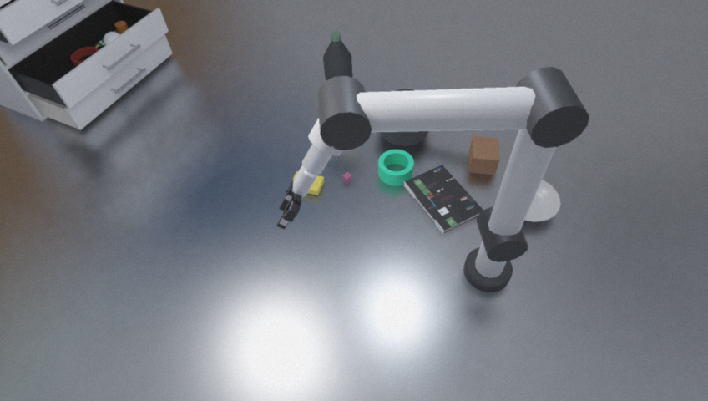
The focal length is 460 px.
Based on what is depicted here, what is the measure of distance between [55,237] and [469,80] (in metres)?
1.434

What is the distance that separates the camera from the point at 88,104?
61.87 inches

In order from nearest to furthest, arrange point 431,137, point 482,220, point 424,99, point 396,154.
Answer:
1. point 424,99
2. point 482,220
3. point 396,154
4. point 431,137

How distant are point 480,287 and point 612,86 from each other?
0.989 metres

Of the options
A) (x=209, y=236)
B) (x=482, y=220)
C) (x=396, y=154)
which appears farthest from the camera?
(x=396, y=154)

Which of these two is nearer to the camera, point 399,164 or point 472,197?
point 472,197

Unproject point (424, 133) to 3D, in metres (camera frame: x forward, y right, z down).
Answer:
(1.480, 0.227, -0.216)

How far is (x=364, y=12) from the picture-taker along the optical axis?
1991 mm

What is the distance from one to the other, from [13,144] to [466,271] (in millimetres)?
1536

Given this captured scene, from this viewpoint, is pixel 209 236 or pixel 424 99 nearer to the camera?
pixel 424 99

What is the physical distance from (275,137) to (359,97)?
789 millimetres

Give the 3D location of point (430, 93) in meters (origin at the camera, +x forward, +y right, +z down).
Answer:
(0.774, 0.129, -0.181)

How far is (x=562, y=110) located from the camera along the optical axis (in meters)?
0.701

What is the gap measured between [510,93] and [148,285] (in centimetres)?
100.1

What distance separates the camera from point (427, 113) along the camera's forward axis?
766 millimetres

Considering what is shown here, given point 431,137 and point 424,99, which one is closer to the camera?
point 424,99

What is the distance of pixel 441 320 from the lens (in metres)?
1.119

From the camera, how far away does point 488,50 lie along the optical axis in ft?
5.871

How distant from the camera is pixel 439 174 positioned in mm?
1390

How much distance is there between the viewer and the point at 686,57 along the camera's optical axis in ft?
5.635

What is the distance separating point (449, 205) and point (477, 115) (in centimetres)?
59.0

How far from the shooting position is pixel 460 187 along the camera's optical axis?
135.5 centimetres

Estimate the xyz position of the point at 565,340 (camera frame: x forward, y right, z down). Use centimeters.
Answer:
(107.7, 49.6, 32.8)
